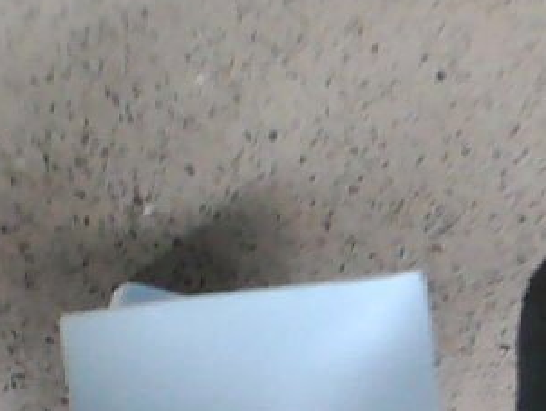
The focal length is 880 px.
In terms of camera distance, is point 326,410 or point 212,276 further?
point 212,276

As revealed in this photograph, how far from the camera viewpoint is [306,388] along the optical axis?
14.1cm

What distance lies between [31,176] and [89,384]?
127 millimetres

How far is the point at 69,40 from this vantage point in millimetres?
257

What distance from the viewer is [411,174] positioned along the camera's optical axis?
0.901 feet

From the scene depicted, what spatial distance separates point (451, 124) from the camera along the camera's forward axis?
0.280 m

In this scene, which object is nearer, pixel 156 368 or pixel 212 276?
pixel 156 368

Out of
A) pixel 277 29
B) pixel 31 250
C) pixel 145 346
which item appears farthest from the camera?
pixel 277 29

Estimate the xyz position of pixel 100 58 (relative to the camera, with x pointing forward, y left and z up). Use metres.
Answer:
(0.258, 0.050, 0.043)

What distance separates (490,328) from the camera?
27.4 cm

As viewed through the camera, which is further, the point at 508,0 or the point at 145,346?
the point at 508,0

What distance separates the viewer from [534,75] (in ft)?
0.946

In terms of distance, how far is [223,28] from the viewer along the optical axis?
0.267 meters

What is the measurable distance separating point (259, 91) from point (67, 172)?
2.43 inches

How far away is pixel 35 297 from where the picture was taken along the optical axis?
246 mm

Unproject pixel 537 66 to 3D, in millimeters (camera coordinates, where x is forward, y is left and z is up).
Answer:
(289, -86, 45)

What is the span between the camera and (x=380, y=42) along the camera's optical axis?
0.278m

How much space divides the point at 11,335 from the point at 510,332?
148mm

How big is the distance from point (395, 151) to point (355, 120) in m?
0.016

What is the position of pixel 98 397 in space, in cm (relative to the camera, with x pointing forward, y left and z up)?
(13.4, 2.6, -2.9)

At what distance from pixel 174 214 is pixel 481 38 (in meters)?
0.115

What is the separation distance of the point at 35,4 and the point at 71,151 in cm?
4.4

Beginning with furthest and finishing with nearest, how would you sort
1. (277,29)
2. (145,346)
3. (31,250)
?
(277,29), (31,250), (145,346)
